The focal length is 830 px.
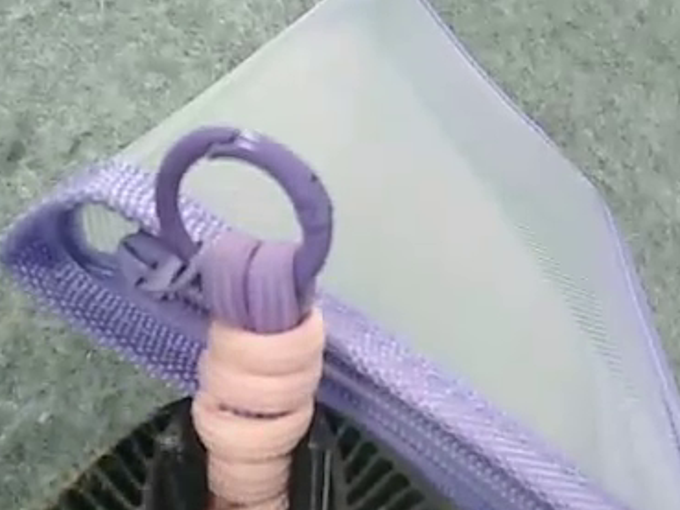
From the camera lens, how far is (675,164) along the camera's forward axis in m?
0.334

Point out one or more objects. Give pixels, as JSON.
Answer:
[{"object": "purple ring", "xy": [242, 190]}]

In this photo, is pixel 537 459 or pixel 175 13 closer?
pixel 537 459

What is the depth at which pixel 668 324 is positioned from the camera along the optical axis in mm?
305

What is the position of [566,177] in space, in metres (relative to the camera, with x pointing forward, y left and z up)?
(0.312, -0.084, 0.028)

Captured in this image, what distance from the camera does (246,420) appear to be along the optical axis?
116 mm

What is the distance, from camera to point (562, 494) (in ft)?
0.431

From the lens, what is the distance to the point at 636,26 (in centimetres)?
35.8

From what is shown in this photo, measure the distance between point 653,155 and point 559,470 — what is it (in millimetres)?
231

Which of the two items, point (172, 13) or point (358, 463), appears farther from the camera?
point (172, 13)

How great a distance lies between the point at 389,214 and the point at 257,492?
14.9 centimetres

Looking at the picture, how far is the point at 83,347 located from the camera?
0.252 meters

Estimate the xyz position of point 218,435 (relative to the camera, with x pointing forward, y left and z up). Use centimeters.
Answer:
(11.6, 1.7, -2.6)

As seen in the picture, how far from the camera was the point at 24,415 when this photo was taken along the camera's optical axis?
0.240m

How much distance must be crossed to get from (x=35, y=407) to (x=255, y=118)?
12.0 centimetres

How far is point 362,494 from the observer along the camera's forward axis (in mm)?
110

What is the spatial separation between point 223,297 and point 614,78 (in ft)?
0.916

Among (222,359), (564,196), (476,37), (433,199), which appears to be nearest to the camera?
(222,359)
